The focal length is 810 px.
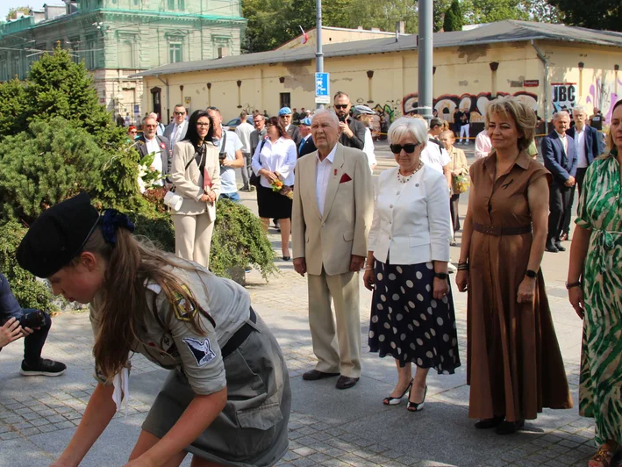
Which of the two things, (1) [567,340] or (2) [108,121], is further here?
(2) [108,121]

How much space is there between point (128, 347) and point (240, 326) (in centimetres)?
38

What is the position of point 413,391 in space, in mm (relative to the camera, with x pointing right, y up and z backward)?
(664, -1029, -5330)

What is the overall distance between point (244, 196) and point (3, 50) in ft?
199

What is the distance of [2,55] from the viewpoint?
72.6m

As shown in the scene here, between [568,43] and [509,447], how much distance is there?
33.5 meters

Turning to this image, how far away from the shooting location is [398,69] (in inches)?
1580

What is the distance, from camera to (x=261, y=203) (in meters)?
11.1

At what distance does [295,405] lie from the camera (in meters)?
5.45

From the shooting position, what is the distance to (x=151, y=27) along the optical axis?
221 feet

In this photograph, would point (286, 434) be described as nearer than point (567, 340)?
Yes

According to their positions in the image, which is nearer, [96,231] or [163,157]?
[96,231]

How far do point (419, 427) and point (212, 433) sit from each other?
2.66 m

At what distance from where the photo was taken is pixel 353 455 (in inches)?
182

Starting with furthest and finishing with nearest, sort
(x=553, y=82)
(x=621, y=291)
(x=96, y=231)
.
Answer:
(x=553, y=82) > (x=621, y=291) > (x=96, y=231)

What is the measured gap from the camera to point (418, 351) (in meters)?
5.26

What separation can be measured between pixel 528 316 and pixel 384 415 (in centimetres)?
117

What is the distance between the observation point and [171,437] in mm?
2394

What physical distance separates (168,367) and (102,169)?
6.49 m

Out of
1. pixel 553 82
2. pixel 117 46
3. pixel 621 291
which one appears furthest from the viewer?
pixel 117 46

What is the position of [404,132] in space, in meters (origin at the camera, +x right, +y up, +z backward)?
(0.60, 0.65, -5.29)

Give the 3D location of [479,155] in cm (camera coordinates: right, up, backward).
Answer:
(250, 115, -1224)

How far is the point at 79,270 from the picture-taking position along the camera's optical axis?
93.1 inches
